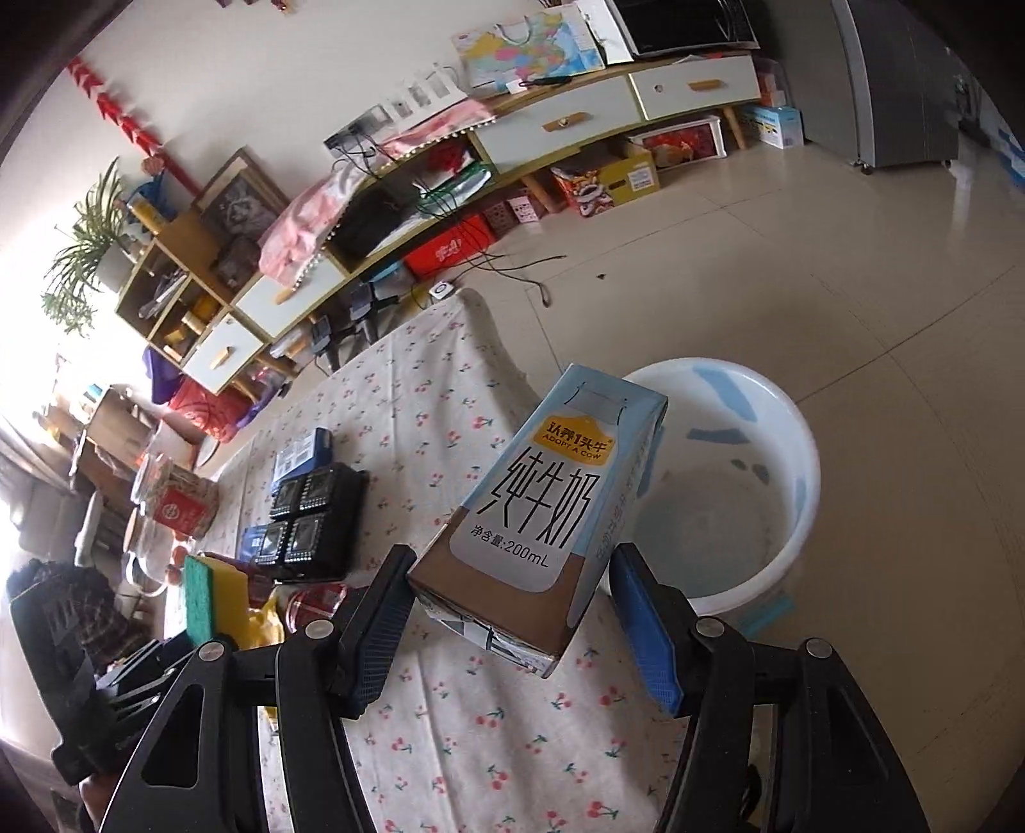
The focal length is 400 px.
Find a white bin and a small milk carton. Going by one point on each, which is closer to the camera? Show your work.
White bin: pixel (724, 510), depth ≈ 37.4 cm
Small milk carton: pixel (510, 574), depth ≈ 9.7 cm
Depths: 9.7 < 37.4
Closer: small milk carton
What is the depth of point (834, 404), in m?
0.475
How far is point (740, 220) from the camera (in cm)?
74.5
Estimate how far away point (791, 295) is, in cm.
59.4
